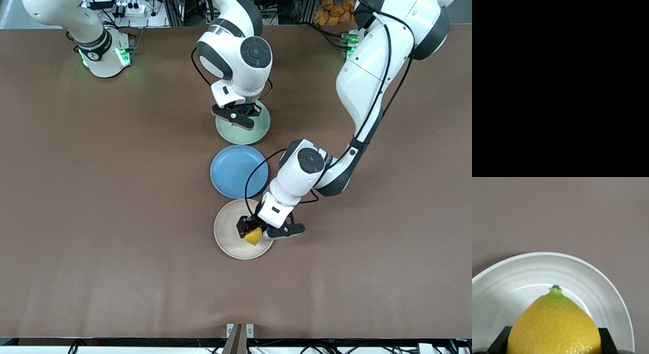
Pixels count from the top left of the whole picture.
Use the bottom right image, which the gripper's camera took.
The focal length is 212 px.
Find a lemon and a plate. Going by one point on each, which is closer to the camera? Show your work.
Lemon: at (555, 342), depth ≈ 11.3 cm
Plate: at (481, 310), depth ≈ 17.5 cm
Depths: 11.3 < 17.5
Closer: lemon
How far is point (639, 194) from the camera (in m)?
0.288
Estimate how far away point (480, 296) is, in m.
0.171
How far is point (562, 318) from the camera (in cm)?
12.3
